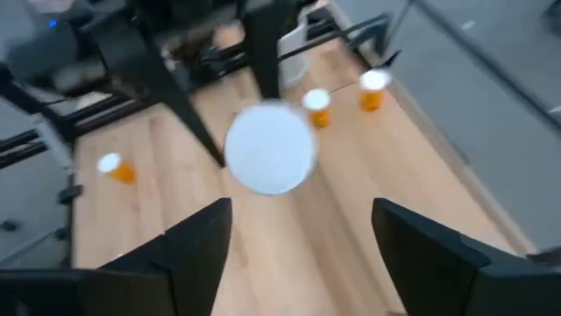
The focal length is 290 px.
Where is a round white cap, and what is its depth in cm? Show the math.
Position in the image: (269, 147)
Edge pixels: (224, 150), (316, 150)
Size in pixels = 316 - 224 = 92 px
True size ~ 4.6 cm
Distance from the camera = focal length * true size / size in pixels = 290 * 4.6 / 92 = 14.5 cm
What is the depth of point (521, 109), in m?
1.458
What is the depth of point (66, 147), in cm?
70.2
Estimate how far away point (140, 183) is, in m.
0.627
